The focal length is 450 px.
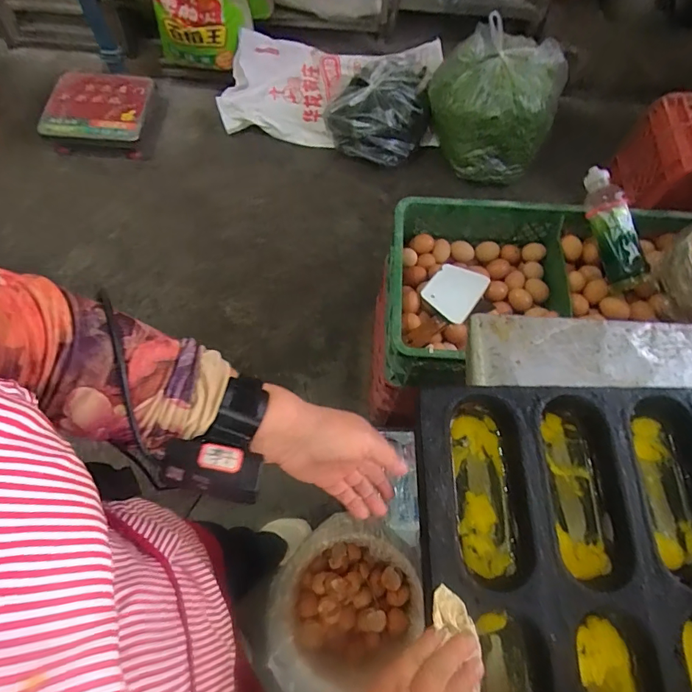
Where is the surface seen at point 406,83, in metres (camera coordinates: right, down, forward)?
(0.213, -0.922, 1.591)

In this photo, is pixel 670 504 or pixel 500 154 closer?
pixel 670 504

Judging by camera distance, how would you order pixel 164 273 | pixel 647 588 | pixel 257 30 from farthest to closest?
1. pixel 257 30
2. pixel 164 273
3. pixel 647 588

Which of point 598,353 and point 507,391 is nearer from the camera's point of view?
point 507,391

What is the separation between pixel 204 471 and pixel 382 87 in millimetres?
1599

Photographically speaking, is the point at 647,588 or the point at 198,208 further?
the point at 198,208

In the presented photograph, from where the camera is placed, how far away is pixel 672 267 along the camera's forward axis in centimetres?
79.2

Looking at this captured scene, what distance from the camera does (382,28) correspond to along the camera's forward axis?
194.3 cm

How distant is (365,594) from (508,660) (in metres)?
0.555

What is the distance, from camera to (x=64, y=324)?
30.0 centimetres

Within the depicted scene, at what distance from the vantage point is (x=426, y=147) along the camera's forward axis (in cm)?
168.8

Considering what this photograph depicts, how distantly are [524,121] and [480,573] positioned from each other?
1452 mm

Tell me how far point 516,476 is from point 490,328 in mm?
185

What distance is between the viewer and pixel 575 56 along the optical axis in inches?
67.67

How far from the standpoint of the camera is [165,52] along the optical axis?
1.610 metres

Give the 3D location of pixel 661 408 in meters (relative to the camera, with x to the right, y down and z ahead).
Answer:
(0.359, 0.071, 0.517)

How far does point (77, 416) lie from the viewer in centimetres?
31.4

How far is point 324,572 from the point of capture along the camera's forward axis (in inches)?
36.51

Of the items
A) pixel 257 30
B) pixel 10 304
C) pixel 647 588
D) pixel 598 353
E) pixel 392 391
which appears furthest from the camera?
pixel 257 30

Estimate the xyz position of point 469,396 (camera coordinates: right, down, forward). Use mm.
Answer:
(133, 54, 486)

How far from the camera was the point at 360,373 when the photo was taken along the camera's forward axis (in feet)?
4.271

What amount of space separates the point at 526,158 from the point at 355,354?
938 millimetres

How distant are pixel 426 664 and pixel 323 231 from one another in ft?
4.385
